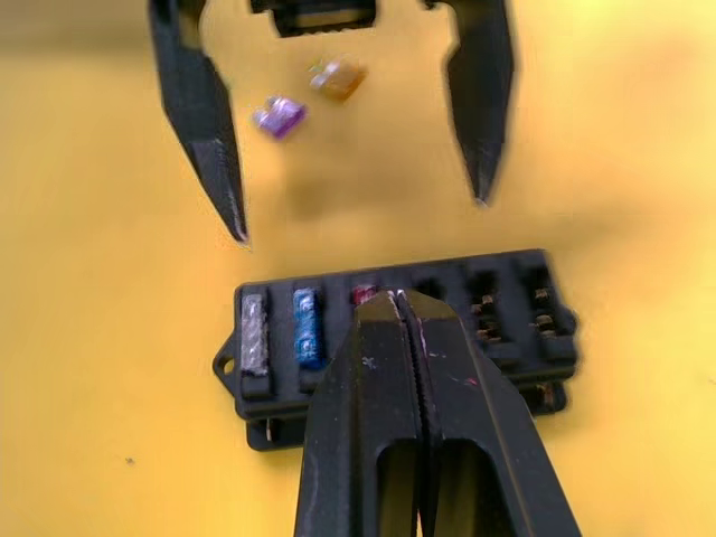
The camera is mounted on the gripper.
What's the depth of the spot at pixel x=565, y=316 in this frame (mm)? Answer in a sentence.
From the viewpoint of this photo, the spot at pixel x=565, y=316 is 117mm away.
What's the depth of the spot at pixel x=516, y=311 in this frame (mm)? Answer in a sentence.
From the viewpoint of this photo, the spot at pixel x=516, y=311 is 118mm away.
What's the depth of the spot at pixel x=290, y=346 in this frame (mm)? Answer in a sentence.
From the viewpoint of this photo, the spot at pixel x=290, y=346 is 117mm away.
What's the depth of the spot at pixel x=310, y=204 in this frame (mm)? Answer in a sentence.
From the viewpoint of this photo, the spot at pixel x=310, y=204 is 166mm away.
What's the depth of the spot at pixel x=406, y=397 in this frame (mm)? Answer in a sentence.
From the viewpoint of this photo, the spot at pixel x=406, y=397 is 62mm away.
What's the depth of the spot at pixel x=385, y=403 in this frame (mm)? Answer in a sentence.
From the viewpoint of this photo, the spot at pixel x=385, y=403 is 61mm away.
